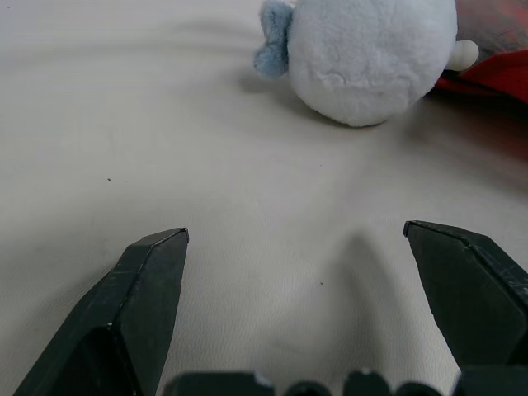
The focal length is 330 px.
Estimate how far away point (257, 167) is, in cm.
14.6
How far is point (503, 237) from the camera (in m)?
0.135
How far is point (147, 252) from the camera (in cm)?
7.5
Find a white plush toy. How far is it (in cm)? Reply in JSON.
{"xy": [363, 54], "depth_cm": 13.7}
